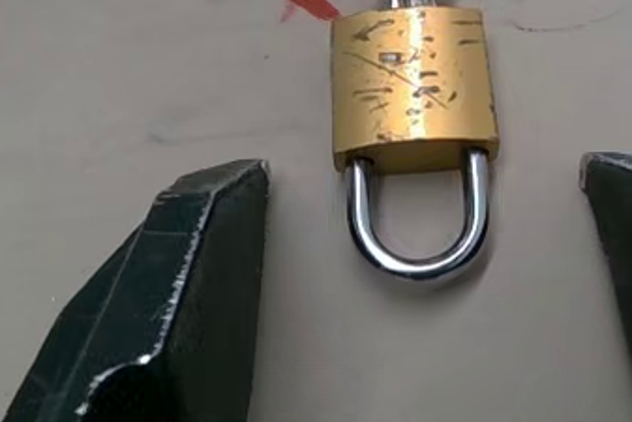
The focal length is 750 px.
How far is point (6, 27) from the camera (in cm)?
12.2
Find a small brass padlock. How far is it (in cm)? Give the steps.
Position in the image: (411, 87)
Endpoints: (332, 108), (491, 100)
Span in pixels = sqrt((491 - 332)^2 + (108 - 100)^2) = 159 px
Real span ≈ 2.3 cm
Distance from the camera = focal length * real span / span in pixels = 750 * 2.3 / 159 = 10.8 cm
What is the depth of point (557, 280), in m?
0.101
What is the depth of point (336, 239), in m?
0.105
